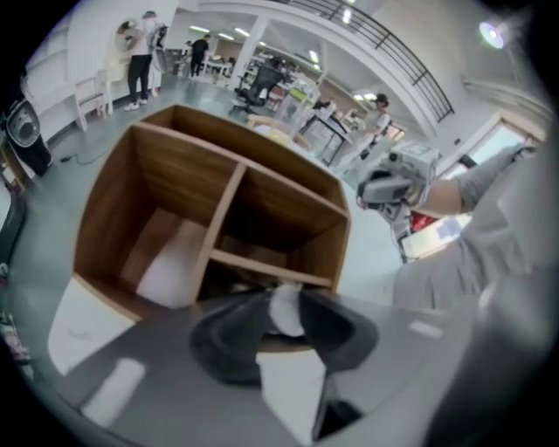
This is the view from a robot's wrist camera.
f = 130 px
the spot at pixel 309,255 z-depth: 141 mm
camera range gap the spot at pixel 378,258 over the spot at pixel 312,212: 224 mm
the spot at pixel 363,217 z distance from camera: 384 mm
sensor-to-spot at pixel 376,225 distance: 410 mm
